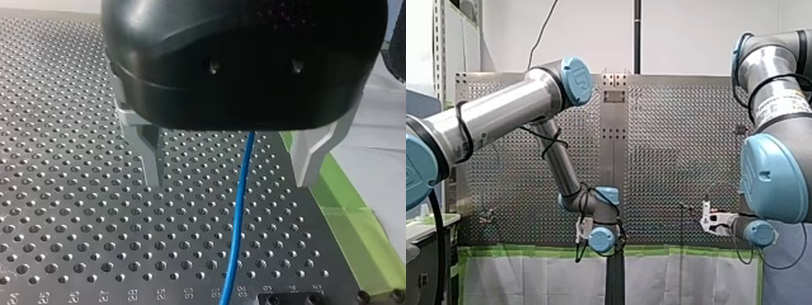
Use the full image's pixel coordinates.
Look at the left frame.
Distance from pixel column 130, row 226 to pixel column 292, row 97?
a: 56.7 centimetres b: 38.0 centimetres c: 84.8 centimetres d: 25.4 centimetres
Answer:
d
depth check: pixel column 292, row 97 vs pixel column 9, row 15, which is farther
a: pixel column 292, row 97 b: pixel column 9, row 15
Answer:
b
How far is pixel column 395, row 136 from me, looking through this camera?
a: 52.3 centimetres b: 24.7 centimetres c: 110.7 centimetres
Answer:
a
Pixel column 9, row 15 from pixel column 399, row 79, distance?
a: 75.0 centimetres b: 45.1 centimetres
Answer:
a
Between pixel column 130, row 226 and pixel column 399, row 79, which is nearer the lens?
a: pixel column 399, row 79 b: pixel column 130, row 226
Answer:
b
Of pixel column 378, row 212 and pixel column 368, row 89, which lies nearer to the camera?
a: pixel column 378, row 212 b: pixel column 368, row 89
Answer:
a
